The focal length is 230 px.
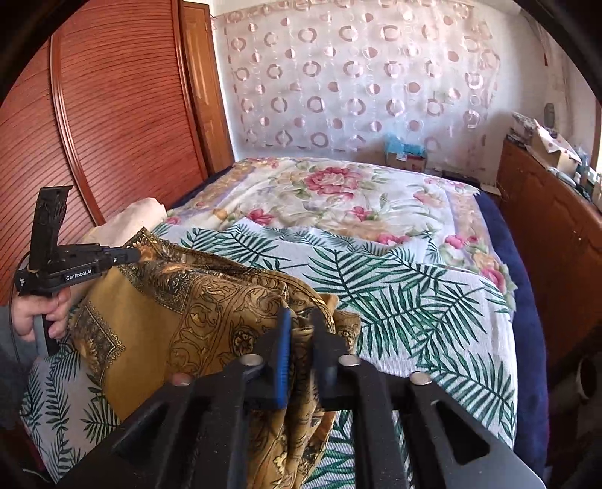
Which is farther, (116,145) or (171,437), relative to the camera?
(116,145)

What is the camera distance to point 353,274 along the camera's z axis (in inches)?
9.36

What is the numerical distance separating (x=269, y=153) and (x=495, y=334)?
211.4 centimetres

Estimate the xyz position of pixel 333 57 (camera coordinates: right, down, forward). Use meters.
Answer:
(0.245, -1.449, 1.222)

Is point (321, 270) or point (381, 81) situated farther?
point (381, 81)

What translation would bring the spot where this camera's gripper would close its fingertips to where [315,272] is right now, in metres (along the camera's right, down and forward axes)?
(0.015, -0.023, 0.115)

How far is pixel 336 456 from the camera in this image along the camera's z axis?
117mm

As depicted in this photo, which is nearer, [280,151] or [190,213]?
[190,213]

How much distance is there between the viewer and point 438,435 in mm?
42

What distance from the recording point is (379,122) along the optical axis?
4.786ft

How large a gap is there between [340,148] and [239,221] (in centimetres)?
129.9

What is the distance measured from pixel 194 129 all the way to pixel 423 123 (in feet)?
4.939

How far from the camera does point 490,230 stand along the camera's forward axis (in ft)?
2.196

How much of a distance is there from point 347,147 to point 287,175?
2.901 ft

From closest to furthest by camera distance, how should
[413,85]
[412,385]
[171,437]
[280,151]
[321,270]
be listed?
[171,437], [412,385], [321,270], [413,85], [280,151]

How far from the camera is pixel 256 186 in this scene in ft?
3.279

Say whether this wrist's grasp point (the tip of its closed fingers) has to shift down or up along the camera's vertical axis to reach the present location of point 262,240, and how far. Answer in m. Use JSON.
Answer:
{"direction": "up", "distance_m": 0.060}

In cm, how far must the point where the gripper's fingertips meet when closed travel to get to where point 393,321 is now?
10.7

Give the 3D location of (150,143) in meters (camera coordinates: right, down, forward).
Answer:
(-0.655, -0.508, 0.793)

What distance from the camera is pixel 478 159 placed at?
127.3cm

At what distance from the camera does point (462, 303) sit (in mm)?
195

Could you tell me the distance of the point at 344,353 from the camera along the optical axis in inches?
3.37

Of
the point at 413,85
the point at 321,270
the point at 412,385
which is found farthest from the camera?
the point at 413,85

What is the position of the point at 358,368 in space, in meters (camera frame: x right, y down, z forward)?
(0.021, 0.038, 0.074)

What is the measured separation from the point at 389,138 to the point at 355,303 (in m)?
1.704

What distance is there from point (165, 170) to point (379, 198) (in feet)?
3.122

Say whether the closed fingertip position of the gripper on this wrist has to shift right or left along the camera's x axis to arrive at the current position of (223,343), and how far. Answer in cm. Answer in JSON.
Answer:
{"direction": "left", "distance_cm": 4.9}
